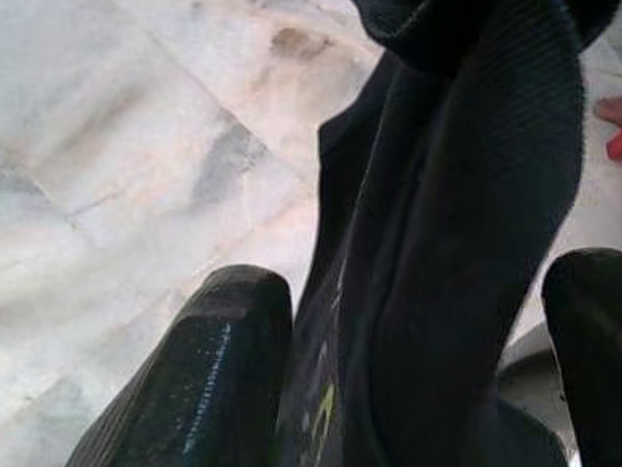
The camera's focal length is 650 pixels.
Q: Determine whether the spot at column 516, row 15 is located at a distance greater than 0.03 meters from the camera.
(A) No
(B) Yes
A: B
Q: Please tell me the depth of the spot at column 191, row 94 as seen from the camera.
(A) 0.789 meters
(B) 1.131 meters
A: B
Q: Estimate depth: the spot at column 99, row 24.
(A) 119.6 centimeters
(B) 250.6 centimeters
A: A
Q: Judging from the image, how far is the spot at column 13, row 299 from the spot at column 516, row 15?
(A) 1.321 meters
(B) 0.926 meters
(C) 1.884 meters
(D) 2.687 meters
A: B
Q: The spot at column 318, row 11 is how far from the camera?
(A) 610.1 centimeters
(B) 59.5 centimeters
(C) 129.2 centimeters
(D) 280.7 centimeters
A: C
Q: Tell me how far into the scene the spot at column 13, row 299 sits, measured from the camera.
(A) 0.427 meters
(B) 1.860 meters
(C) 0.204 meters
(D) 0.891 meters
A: D
